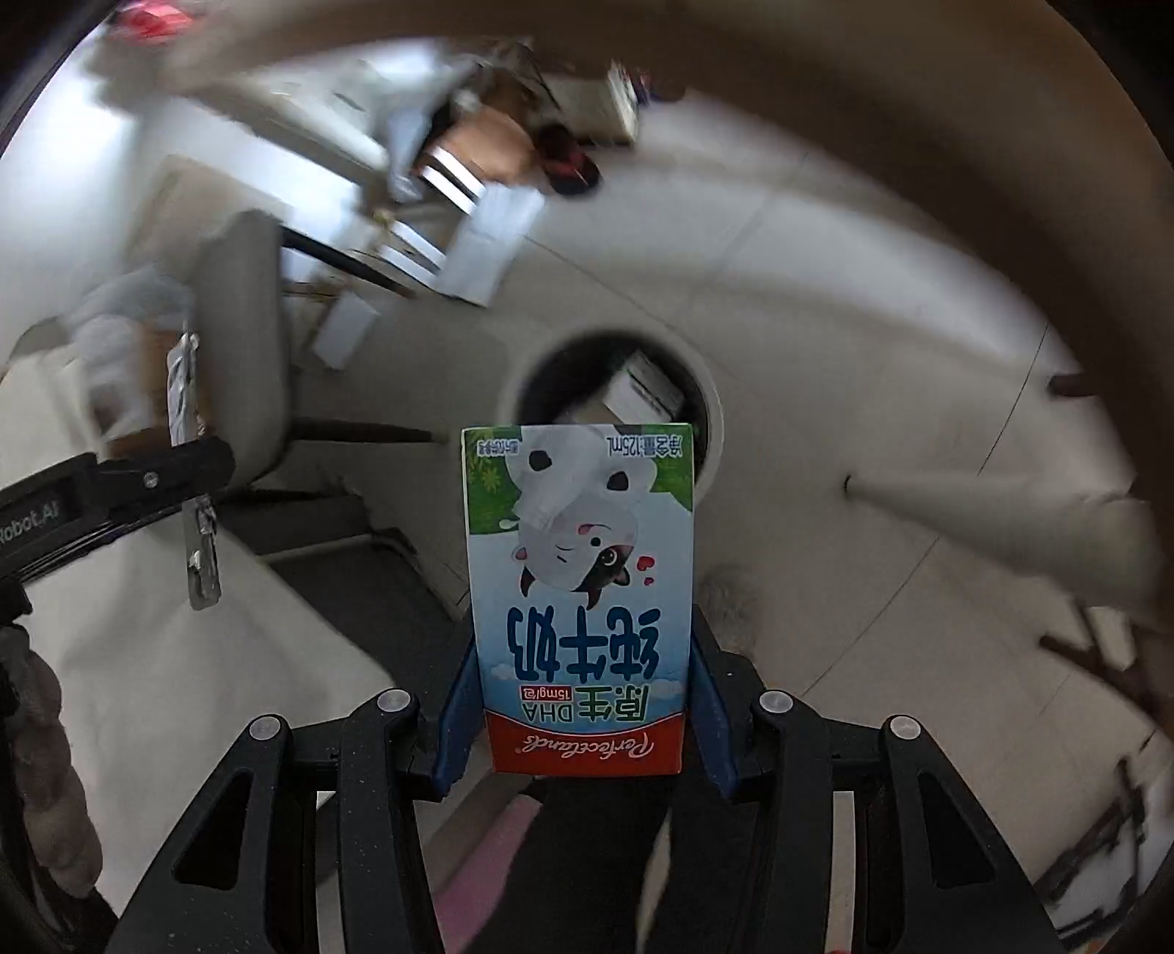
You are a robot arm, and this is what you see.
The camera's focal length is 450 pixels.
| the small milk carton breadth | 4.7 cm |
